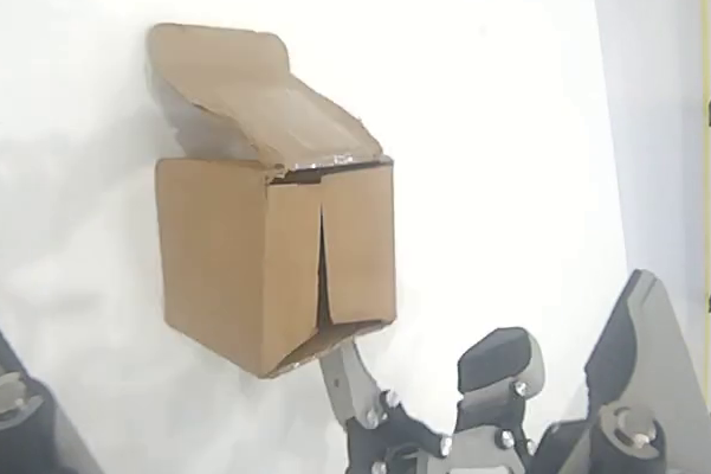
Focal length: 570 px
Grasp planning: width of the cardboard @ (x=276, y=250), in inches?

Somewhere near 4.2 in.

